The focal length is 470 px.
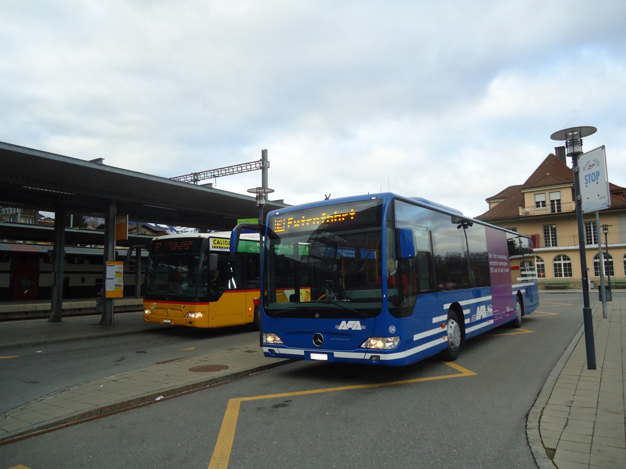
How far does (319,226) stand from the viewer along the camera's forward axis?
801 cm

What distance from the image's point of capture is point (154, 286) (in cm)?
1475

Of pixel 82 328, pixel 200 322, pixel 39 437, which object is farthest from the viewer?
pixel 82 328

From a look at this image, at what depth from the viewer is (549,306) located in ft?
82.9

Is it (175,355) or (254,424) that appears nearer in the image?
(254,424)

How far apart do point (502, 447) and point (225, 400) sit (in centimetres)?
385

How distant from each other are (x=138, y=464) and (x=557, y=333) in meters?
12.5

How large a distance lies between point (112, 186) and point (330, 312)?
1234cm

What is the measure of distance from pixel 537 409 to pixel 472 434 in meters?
1.34

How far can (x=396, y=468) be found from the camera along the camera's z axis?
4270mm

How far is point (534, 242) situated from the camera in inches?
2019

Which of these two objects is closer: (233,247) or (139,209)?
(233,247)

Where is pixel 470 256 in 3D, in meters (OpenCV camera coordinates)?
(3.60, 0.51, 10.75)

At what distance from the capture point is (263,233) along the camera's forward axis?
909cm

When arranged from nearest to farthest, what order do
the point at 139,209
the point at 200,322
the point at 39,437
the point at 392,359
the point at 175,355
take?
the point at 39,437, the point at 392,359, the point at 175,355, the point at 200,322, the point at 139,209

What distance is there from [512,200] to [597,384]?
170ft

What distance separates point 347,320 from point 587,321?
13.9 ft

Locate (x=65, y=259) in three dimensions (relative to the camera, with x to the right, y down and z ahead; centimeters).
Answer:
(-1987, 199, 3781)

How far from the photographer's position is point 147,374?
8.57 m

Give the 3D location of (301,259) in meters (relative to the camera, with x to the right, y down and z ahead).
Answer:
(-0.20, 0.42, 8.06)

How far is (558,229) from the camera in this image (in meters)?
50.8

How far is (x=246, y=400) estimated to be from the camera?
6.86 metres

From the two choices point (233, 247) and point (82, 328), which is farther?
point (82, 328)
